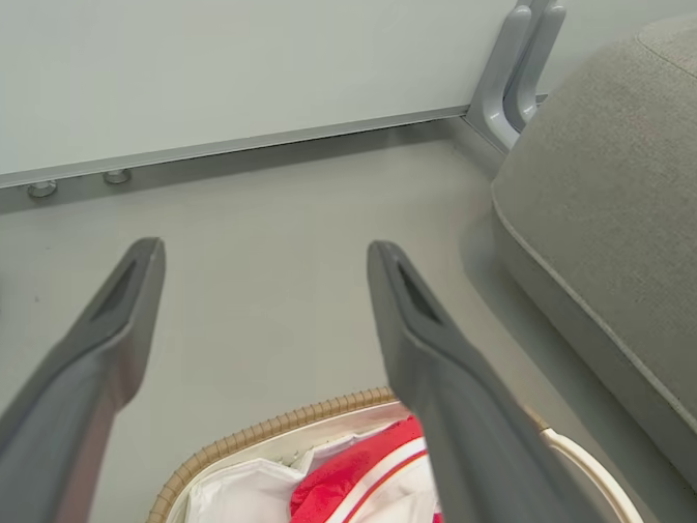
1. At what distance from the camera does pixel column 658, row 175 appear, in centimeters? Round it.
45
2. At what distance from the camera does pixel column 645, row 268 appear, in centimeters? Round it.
47
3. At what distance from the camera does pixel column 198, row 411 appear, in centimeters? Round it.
49
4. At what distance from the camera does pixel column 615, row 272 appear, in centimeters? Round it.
50
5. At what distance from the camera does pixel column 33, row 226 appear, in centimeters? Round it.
58
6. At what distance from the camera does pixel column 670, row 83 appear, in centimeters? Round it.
44
